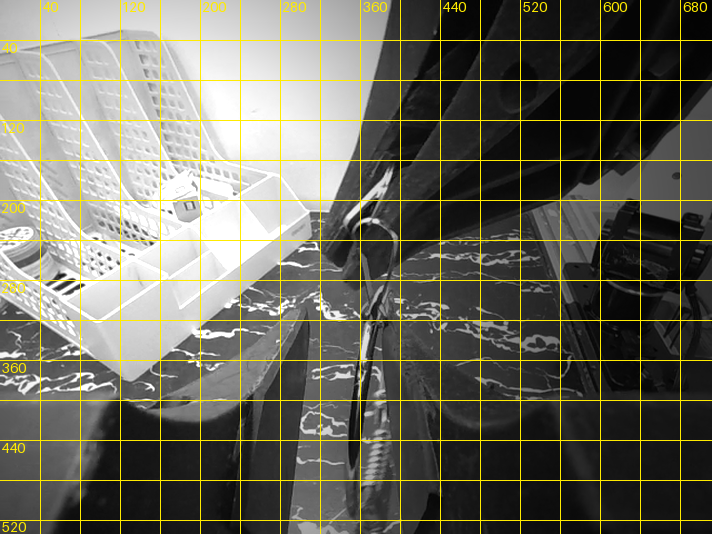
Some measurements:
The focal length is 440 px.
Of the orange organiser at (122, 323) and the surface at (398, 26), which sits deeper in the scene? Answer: orange organiser at (122, 323)
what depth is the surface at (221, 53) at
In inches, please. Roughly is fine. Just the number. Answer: 25
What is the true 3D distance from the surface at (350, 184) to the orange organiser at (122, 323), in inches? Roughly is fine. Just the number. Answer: 15
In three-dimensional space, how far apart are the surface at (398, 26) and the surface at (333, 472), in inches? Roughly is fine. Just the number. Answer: 14
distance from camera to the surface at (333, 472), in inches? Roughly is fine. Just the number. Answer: 14
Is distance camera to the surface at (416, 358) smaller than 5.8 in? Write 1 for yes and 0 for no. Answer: 1
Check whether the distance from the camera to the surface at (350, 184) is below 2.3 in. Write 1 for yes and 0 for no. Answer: 0
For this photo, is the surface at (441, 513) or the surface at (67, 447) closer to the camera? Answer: surface at (67, 447)
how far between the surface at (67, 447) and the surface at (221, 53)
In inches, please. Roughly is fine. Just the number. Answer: 28
